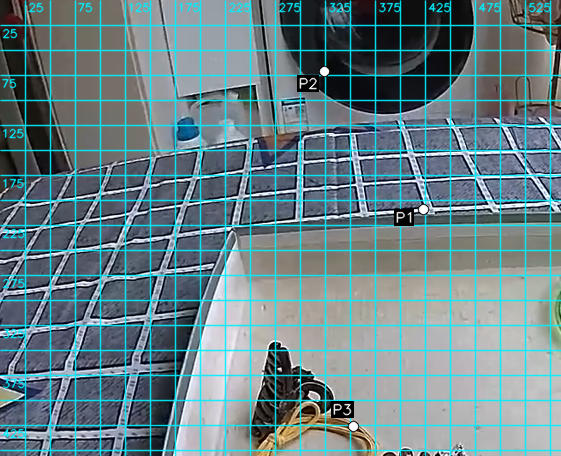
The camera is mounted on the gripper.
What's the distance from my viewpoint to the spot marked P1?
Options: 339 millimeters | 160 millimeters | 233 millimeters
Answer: 339 millimeters
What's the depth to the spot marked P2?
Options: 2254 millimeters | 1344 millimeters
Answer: 1344 millimeters
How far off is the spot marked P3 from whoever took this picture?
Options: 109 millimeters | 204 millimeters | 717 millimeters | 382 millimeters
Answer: 204 millimeters
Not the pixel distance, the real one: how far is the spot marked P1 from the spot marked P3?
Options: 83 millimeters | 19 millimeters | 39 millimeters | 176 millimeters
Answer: 176 millimeters
